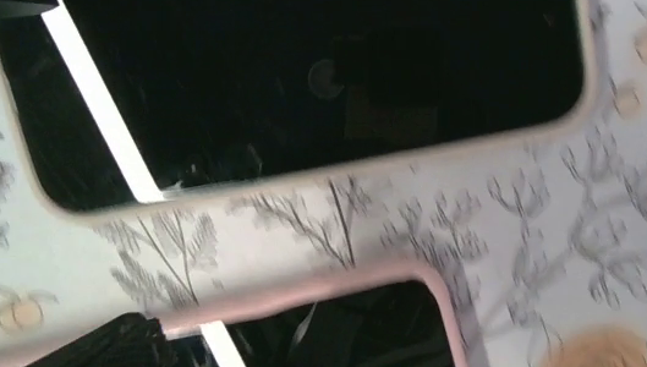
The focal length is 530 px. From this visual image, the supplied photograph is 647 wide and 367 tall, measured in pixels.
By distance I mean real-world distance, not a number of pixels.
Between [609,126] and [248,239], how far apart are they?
110mm

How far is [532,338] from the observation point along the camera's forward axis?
156 mm

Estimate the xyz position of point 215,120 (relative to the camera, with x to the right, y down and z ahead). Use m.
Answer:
(-0.027, -0.017, 0.141)

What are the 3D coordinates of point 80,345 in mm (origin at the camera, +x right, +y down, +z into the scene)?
(-36, 24, 87)

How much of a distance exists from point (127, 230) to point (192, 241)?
0.062 ft

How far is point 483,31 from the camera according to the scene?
0.128 m

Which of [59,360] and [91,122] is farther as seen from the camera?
[91,122]

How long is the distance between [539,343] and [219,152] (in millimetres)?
110

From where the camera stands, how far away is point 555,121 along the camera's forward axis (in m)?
0.130

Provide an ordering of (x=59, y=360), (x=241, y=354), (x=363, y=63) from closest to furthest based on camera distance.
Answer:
(x=59, y=360), (x=363, y=63), (x=241, y=354)

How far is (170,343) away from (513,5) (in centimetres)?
13.1

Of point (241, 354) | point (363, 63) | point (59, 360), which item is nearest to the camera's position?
point (59, 360)

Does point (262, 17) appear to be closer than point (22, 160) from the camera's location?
Yes

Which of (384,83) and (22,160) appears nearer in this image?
(384,83)

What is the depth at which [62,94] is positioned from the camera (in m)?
0.144

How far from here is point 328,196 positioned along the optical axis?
15.4 cm

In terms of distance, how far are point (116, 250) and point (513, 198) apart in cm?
11.7

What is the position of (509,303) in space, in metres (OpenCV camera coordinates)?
(0.056, 0.037, 0.155)

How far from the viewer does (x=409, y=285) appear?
0.147m

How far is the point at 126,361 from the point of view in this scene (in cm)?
9.5

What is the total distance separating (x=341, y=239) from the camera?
15.6cm

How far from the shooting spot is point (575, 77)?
0.417 feet

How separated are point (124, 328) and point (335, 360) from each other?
74 millimetres
